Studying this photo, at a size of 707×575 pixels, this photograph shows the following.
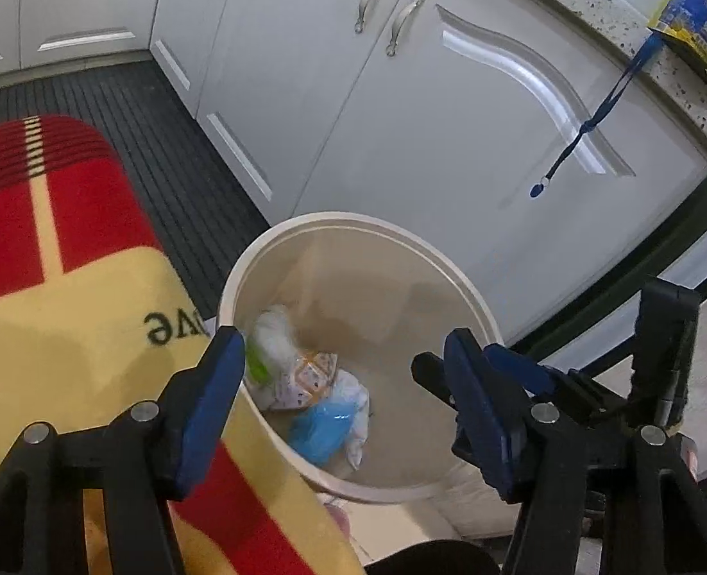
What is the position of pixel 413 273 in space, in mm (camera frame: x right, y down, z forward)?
(64, -14, 421)

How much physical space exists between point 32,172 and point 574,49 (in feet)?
1.644

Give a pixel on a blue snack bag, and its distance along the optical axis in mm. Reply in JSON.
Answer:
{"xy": [319, 425], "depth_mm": 379}

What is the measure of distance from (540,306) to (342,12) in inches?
20.53

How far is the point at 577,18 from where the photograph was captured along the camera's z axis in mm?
294

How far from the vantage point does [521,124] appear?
0.404m

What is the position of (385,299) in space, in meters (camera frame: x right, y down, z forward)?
(0.036, 0.014, 0.455)

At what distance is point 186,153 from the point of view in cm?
92.2

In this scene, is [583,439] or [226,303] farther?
[226,303]

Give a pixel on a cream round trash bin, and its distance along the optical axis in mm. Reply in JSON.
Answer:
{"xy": [349, 226], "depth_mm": 384}

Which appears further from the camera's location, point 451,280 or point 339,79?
point 339,79

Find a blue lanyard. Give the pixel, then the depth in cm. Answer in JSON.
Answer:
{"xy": [593, 124], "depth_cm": 31.8}

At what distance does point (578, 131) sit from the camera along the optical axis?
36.0cm

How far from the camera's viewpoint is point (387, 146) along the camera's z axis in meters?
0.554

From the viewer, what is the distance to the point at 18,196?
6.60 inches

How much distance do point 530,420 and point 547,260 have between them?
0.427 meters

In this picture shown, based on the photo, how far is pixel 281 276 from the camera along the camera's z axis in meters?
0.386

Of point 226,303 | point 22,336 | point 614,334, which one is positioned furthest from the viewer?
point 614,334

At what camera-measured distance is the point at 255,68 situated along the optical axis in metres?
0.695

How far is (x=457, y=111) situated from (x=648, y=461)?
47.8cm
